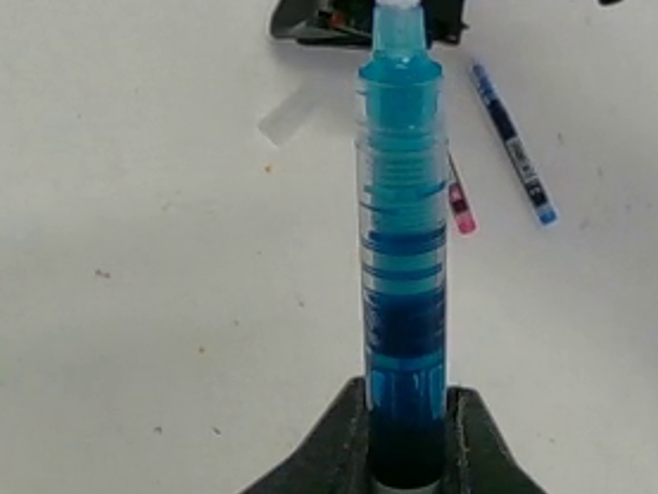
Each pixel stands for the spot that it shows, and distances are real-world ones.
distance from the spot at pixel (39,281) to the spot at pixel (386,347)? 34.6 centimetres
So how far away from us is the spot at pixel (39,281) in this picture? 42.4 centimetres
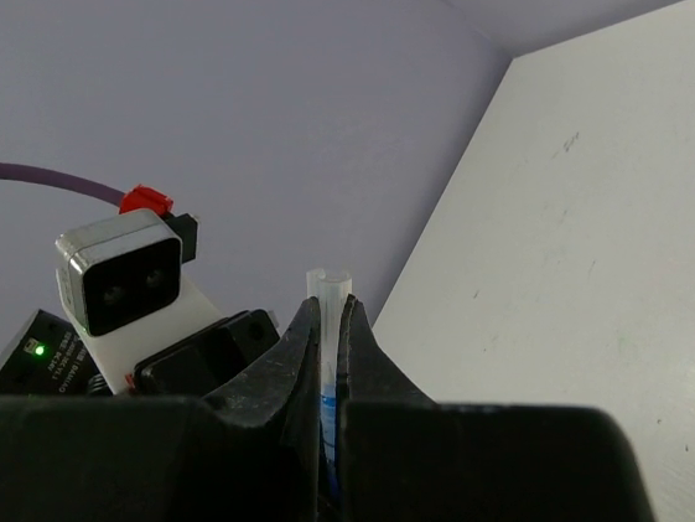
distance from the spot at pixel (319,66) to the spot at pixel (530,351)? 52.4 centimetres
So how far away from us is the spot at pixel (530,351) in this picture? 49.1 centimetres
